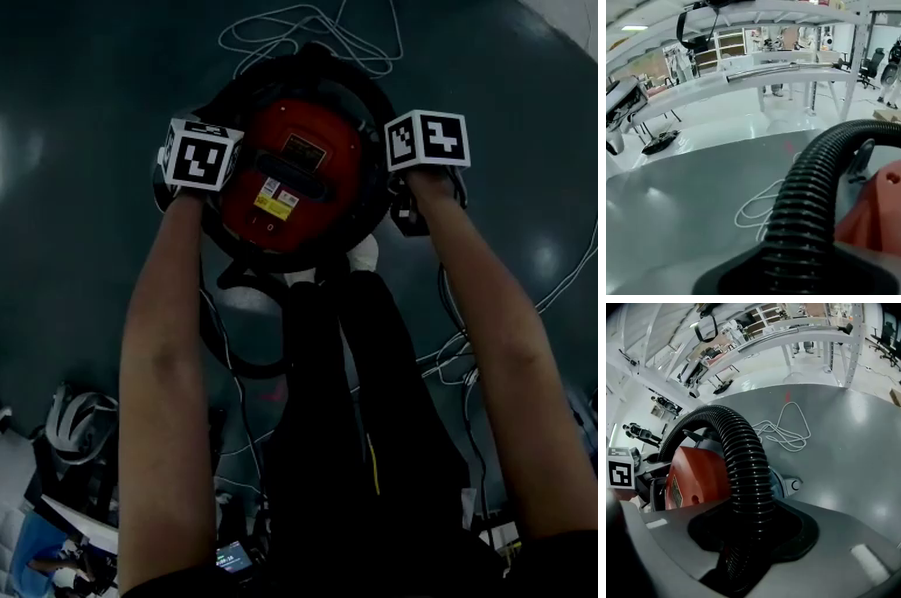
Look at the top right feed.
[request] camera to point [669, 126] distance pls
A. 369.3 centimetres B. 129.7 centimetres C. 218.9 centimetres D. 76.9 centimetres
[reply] C
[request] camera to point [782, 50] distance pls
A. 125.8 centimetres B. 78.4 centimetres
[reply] A
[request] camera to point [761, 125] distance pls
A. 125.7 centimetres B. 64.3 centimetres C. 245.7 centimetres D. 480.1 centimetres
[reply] A
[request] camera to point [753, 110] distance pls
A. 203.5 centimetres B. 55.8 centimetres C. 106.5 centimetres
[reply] A
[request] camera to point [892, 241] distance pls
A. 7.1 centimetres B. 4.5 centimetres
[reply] B
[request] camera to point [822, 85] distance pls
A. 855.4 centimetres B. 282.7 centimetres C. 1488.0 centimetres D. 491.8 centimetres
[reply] B
